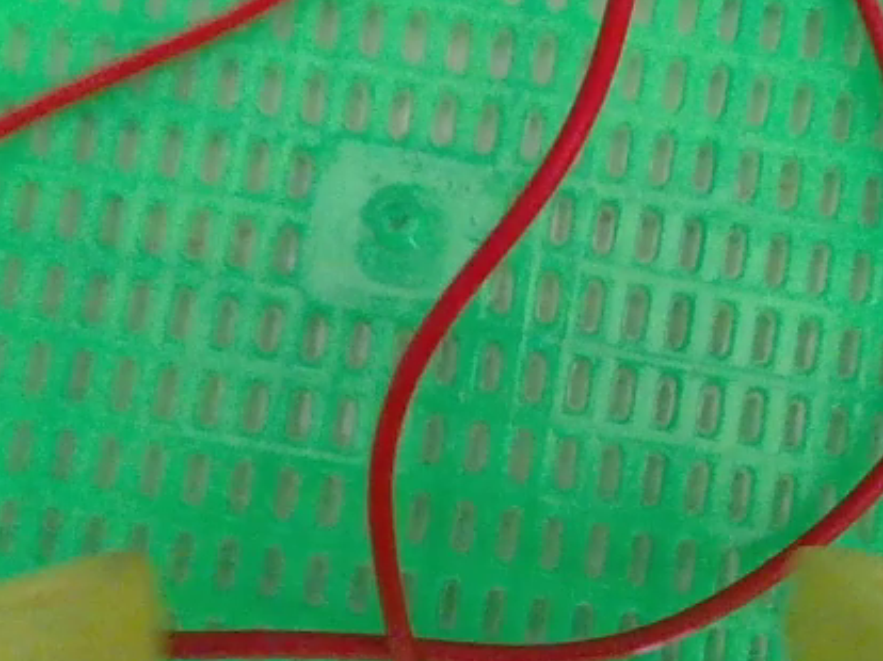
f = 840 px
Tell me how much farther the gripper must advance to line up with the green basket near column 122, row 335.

3.8 cm

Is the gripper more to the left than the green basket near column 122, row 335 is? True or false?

False

